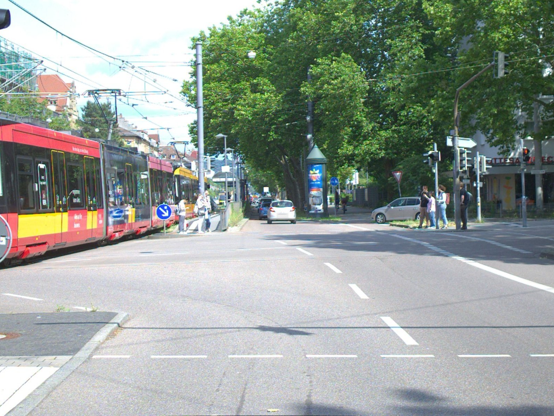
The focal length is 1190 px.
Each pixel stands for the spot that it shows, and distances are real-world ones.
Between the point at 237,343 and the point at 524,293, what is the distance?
8034 mm

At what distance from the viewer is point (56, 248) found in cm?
2903

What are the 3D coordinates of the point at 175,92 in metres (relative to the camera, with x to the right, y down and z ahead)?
(-4.30, -4.86, 50.34)

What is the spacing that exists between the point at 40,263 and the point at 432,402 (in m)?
20.0

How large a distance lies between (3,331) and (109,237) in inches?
938

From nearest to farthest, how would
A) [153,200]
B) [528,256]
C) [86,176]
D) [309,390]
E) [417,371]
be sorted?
[309,390], [417,371], [528,256], [86,176], [153,200]

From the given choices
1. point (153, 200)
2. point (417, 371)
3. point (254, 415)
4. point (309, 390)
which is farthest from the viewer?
point (153, 200)

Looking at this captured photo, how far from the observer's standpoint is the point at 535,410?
8.27 m

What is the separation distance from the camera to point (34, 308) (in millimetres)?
16390

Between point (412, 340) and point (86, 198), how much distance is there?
21005 mm

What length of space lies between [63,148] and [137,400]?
2190 centimetres

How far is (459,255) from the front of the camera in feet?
94.9

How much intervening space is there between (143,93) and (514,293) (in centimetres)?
3372

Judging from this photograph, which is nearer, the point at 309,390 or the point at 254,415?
the point at 254,415

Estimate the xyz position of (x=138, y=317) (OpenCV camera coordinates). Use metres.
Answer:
(-1.68, 1.31, 14.36)

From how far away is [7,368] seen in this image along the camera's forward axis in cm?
1010

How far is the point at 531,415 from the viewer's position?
8013 mm

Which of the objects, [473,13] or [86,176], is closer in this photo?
[86,176]

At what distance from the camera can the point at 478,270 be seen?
24083mm

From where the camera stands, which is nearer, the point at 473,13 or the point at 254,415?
the point at 254,415

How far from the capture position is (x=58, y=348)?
11.3m

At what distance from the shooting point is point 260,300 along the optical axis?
17.4 metres

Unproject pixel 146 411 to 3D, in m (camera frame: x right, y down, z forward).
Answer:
(-0.90, 1.40, 8.19)
